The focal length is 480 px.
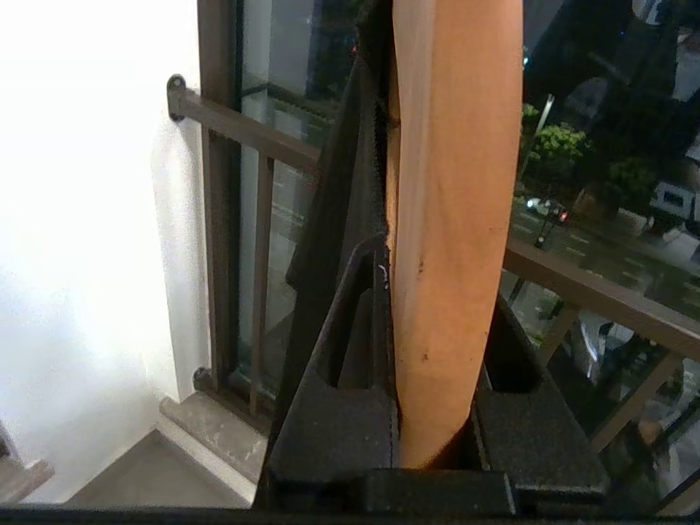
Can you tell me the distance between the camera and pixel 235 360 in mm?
1302

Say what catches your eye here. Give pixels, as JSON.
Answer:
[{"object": "wooden hanger", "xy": [453, 218]}]

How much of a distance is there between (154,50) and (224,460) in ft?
3.126

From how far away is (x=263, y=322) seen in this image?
1058 mm

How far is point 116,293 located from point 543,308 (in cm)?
84.1

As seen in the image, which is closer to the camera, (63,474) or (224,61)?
(224,61)

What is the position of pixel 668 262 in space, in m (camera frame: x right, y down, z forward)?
(0.375, 0.000, 0.546)

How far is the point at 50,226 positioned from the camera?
2.694 feet

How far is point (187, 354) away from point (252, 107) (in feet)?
2.347

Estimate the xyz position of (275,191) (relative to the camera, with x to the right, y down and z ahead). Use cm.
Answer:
(-13.1, -12.5, 84.4)

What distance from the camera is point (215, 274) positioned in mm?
1054

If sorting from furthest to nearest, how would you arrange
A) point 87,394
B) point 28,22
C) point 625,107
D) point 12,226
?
point 87,394, point 12,226, point 28,22, point 625,107

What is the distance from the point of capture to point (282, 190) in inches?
32.91

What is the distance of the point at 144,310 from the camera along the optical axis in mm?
1107

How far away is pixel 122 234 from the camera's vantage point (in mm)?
934

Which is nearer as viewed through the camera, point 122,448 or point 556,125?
point 556,125

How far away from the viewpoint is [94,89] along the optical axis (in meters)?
0.736

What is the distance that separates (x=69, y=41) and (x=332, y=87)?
366 millimetres
